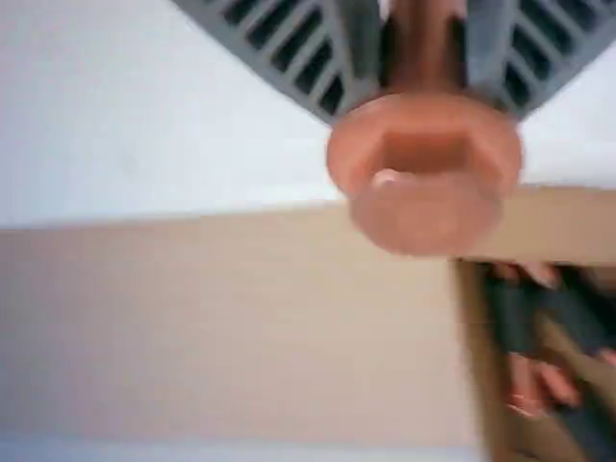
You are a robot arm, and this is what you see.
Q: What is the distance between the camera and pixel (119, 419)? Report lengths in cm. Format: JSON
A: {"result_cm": 23.6}
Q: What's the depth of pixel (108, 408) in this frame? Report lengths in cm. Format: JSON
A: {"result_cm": 23.7}
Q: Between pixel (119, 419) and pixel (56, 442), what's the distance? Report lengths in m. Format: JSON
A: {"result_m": 0.031}
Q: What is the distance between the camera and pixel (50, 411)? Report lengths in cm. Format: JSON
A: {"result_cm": 22.9}
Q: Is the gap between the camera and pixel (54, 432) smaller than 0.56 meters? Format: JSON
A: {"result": true}
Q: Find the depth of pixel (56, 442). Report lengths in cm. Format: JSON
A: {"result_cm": 22.2}
